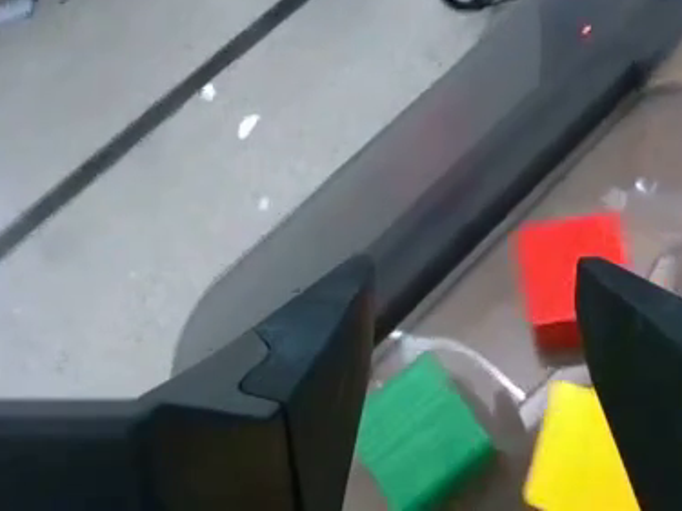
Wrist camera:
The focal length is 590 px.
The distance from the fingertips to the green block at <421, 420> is 5.7 cm.
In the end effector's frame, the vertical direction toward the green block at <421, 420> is down.
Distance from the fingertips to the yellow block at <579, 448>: 5.7 cm.
